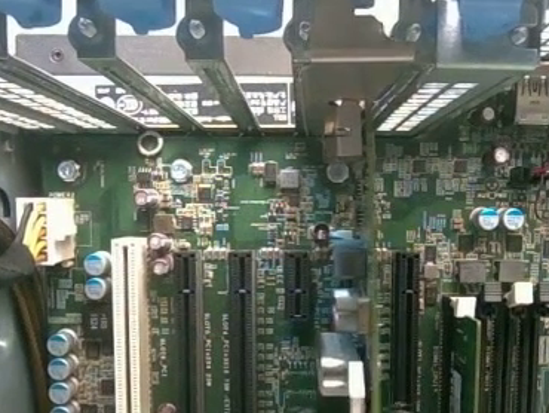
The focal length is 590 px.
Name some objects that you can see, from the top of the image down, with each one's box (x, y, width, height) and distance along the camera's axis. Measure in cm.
- silver cylindrical capacitor: [83, 251, 28, 25]; 21.2 cm
- black expansion slot: [283, 251, 30, 70]; 21.8 cm
- black expansion slot: [390, 253, 30, 154]; 21.7 cm
- silver cylindrical capacitor: [83, 276, 28, 26]; 21.3 cm
- silver cylindrical capacitor: [46, 328, 33, 29]; 21.4 cm
- silver cylindrical capacitor: [47, 355, 32, 25]; 21.4 cm
- silver cylindrical capacitor: [47, 377, 32, 29]; 21.5 cm

